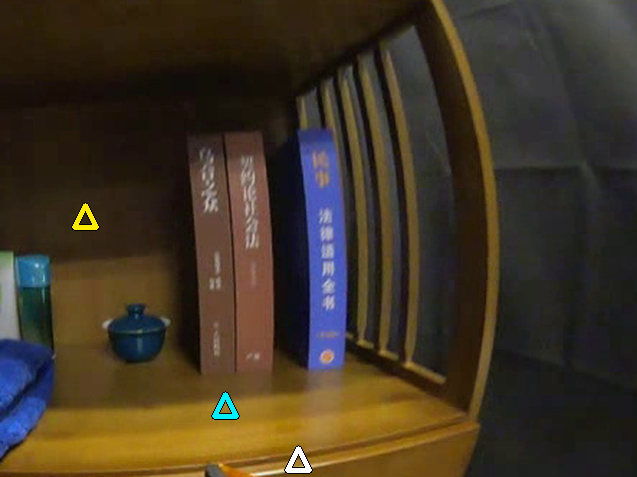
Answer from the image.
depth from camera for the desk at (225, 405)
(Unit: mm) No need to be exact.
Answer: 359
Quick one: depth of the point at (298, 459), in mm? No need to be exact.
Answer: 276
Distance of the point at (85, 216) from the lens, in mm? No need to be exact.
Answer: 543
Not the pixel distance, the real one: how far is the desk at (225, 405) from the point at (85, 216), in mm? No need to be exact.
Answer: 346
